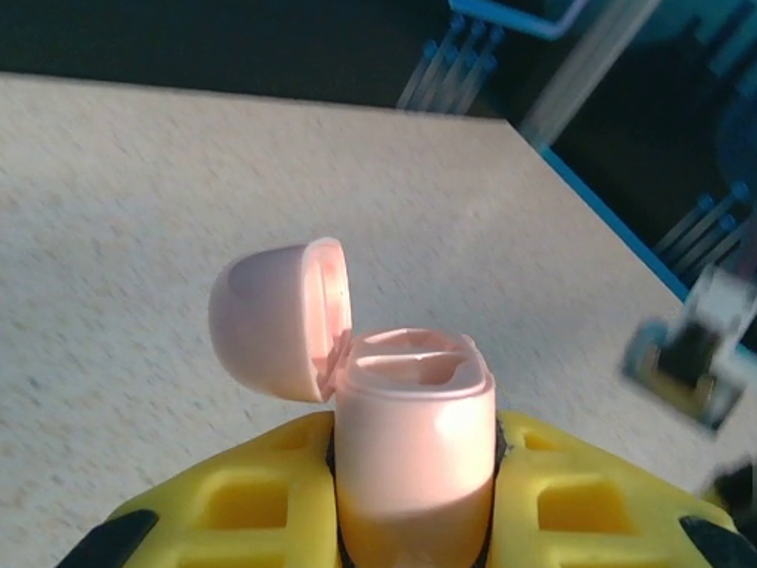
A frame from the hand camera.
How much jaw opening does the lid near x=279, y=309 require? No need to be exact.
Roughly 2 centimeters
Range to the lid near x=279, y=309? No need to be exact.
Roughly 8 centimeters
